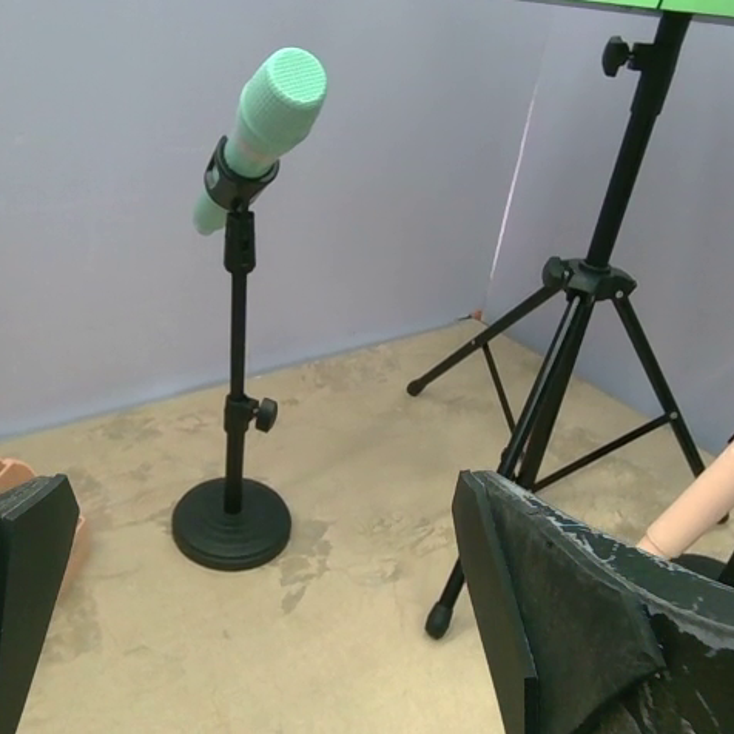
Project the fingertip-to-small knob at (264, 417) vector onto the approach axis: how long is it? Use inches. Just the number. 10.3
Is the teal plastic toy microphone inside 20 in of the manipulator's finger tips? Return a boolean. true
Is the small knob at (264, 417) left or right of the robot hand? left
